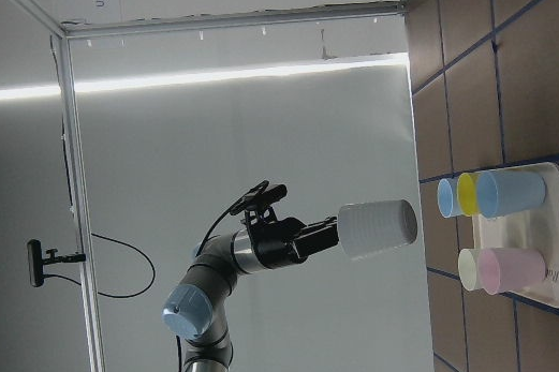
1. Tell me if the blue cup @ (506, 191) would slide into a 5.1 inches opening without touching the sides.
Yes
